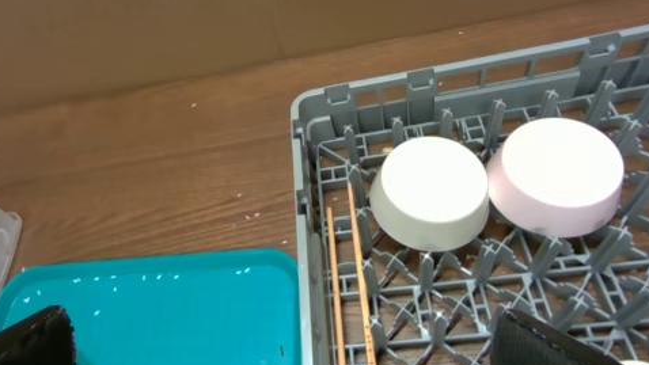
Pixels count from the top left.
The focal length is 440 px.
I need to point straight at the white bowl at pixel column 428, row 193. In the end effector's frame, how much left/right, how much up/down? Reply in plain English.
Move 5.3 inches right and 4.7 inches down.
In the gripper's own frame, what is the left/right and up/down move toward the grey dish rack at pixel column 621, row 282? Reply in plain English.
Go 12.2 inches right and 7.4 inches down.
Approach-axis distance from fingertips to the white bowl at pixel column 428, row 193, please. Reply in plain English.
Approximately 11.6 inches.
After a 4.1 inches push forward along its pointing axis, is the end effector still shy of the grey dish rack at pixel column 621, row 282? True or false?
True
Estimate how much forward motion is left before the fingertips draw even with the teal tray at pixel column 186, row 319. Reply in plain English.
Something like 12.4 inches.
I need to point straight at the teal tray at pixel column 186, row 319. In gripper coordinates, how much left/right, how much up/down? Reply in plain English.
You'd move 4.4 inches left and 11.6 inches down.
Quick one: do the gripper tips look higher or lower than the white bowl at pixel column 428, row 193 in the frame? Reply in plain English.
In the frame, the gripper tips appear lower than the white bowl at pixel column 428, row 193.
